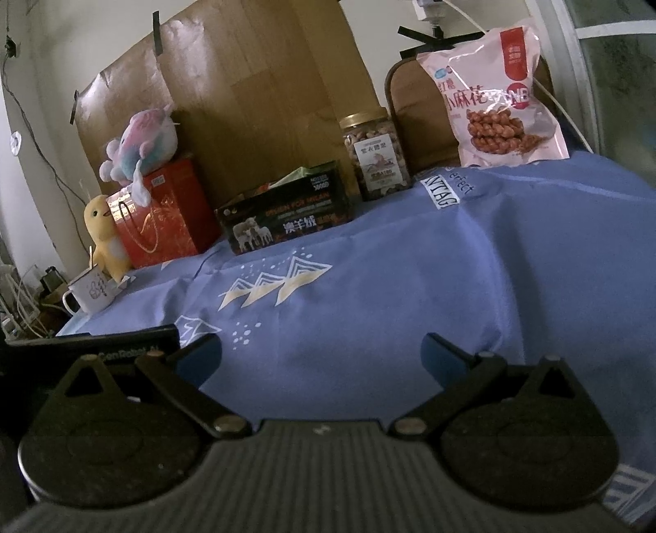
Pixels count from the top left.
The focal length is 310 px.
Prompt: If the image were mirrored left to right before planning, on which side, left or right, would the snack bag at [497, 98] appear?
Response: Left

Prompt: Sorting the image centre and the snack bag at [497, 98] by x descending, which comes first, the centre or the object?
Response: The object

